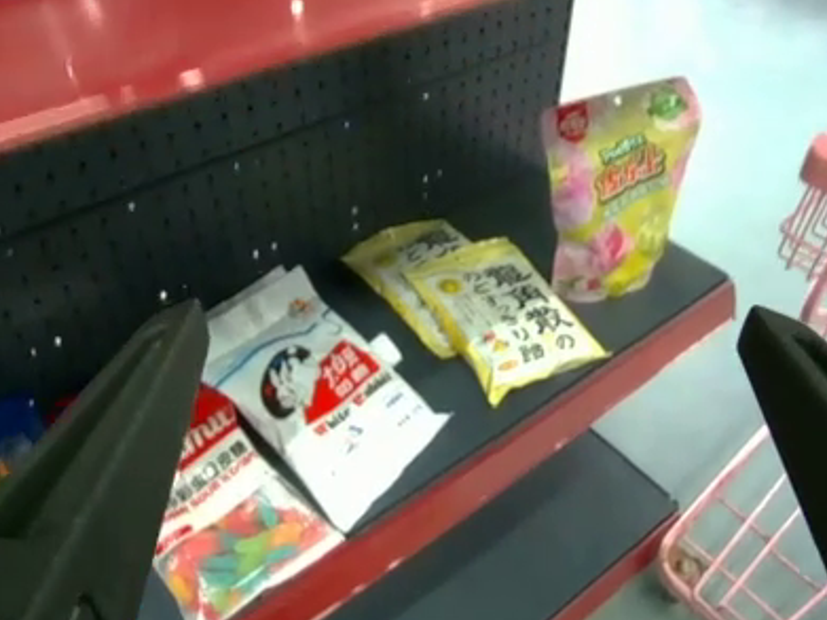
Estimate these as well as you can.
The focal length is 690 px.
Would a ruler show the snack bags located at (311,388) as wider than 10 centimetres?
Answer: Yes
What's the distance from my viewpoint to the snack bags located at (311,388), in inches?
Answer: ~22.9 inches
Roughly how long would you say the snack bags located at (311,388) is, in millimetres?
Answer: ~219 millimetres
